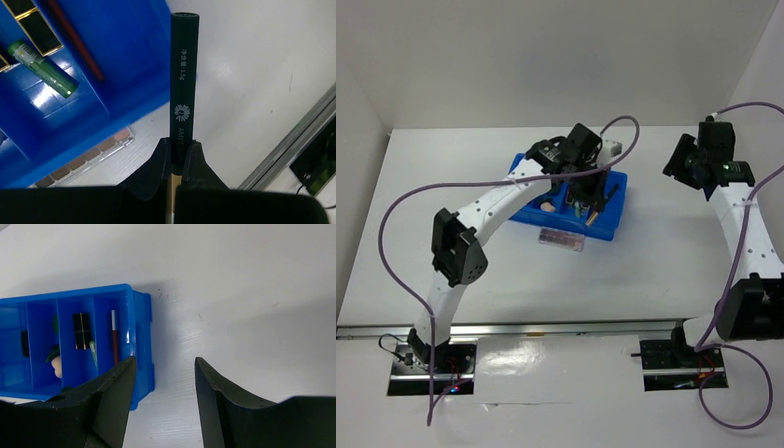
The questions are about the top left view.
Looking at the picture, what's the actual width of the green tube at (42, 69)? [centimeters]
2.1 cm.
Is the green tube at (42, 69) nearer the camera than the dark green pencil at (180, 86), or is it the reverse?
The dark green pencil.
